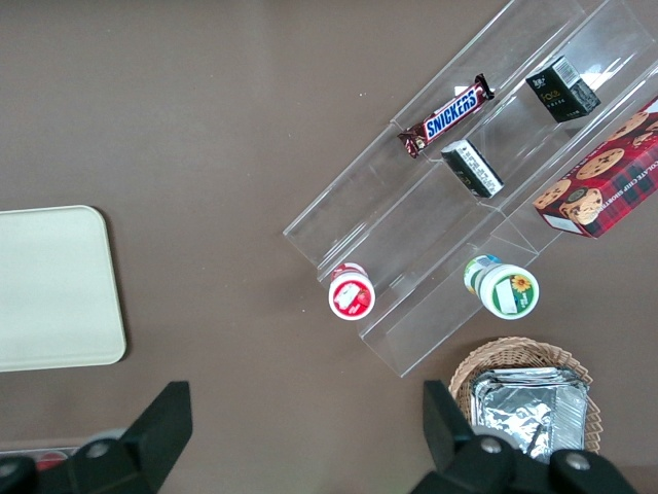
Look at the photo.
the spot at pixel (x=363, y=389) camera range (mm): 646
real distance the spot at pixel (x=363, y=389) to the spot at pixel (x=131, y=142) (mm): 510
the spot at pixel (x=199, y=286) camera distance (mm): 625
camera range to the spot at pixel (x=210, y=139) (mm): 588
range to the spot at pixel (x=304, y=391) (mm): 648
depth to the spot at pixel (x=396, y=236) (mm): 609
